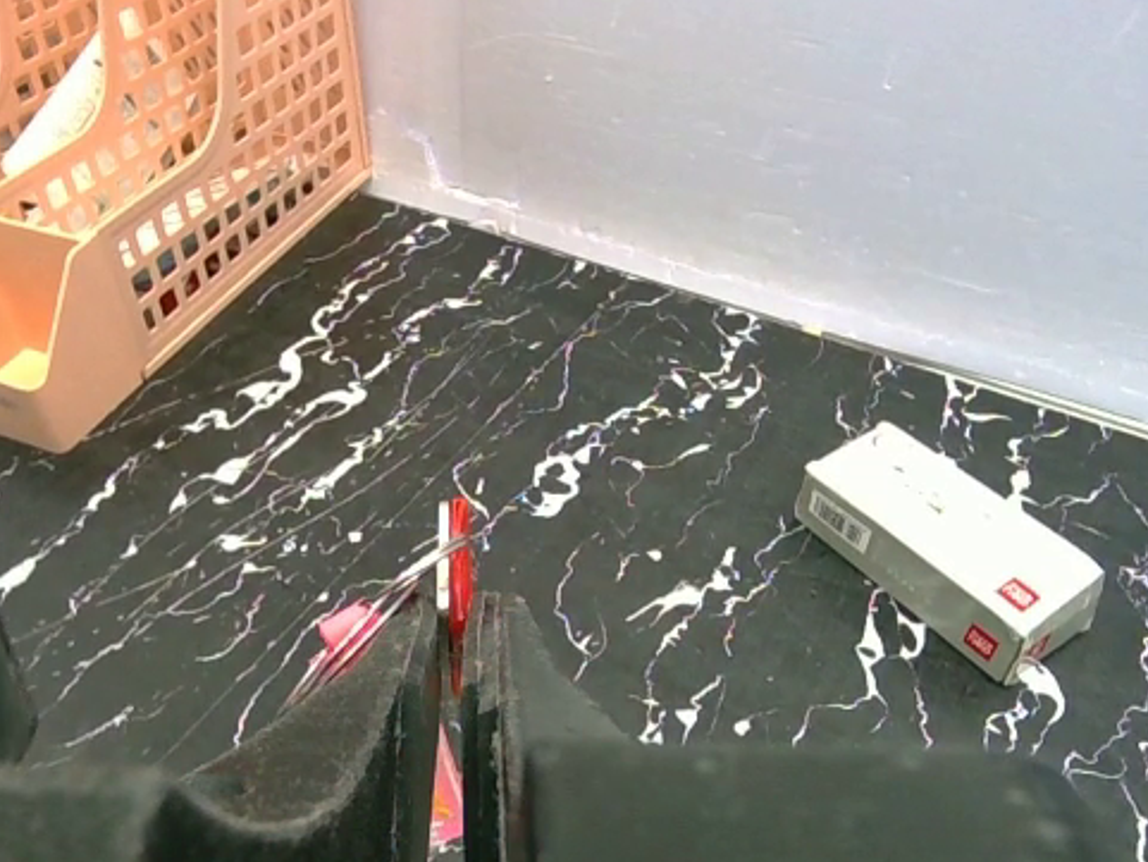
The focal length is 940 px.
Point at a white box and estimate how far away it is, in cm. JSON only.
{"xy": [965, 559], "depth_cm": 37.0}
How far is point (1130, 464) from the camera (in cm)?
45.5
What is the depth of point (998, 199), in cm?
47.0
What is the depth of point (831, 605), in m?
0.400
